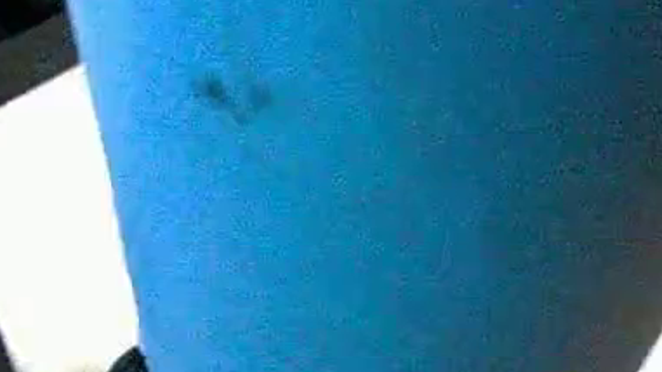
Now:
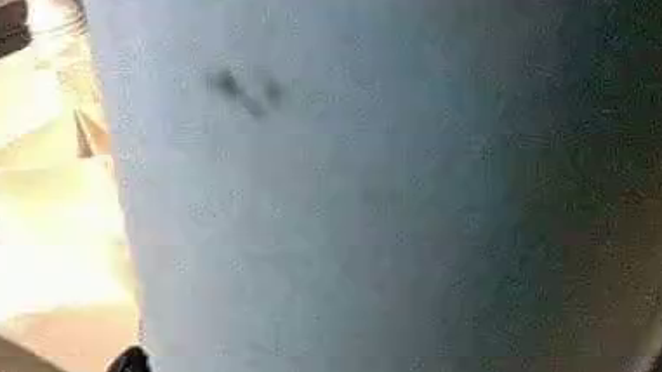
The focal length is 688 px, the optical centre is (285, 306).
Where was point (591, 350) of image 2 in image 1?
on the gripper
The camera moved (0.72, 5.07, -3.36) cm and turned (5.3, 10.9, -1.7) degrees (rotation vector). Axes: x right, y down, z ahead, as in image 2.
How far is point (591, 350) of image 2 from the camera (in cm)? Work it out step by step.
Same point in image 1: it moves with the camera, so can't triangulate
Depth: about 5.2 cm
